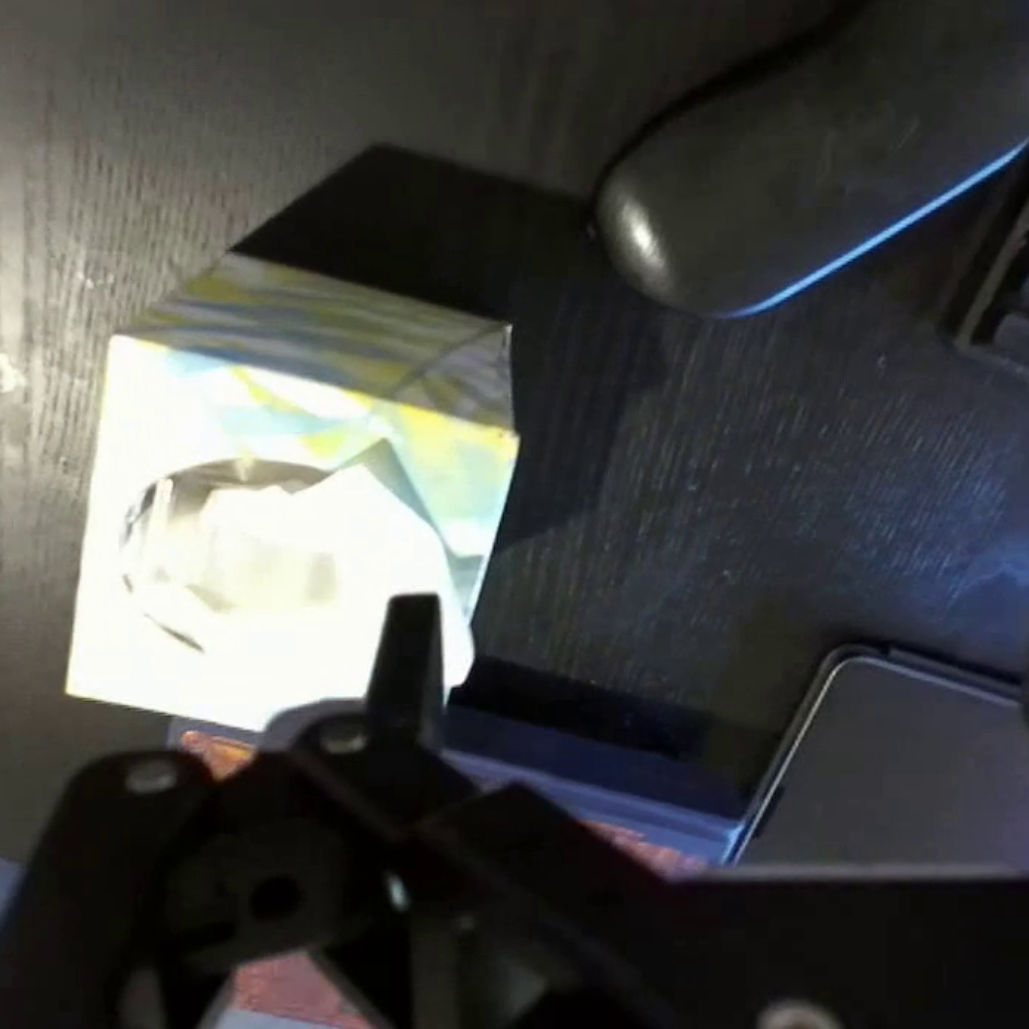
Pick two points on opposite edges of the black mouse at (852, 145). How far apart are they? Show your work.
Physical span ~ 6.5 cm
Endpoints: (800, 55), (901, 229)
Apparent span = sqrt((901 - 800)**2 + (229 - 55)**2) = 201 px
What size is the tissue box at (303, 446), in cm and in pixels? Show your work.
Physical span ~ 15.8 cm
Endpoints: (245, 730), (337, 281)
Apparent span = sqrt((337 - 245)**2 + (730 - 281)**2) = 458 px
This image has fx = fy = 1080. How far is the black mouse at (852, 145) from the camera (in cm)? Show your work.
Distance = focal length * physical span / apparent span = 1080 * 6.5 / 201 = 34.9 cm
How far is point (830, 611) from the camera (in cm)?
47.3
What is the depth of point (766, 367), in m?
0.43
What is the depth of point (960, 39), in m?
0.34
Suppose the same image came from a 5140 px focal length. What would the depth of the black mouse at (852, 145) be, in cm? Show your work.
Distance = focal length * physical span / apparent span = 5140 * 6.5 / 201 = 166.2 cm
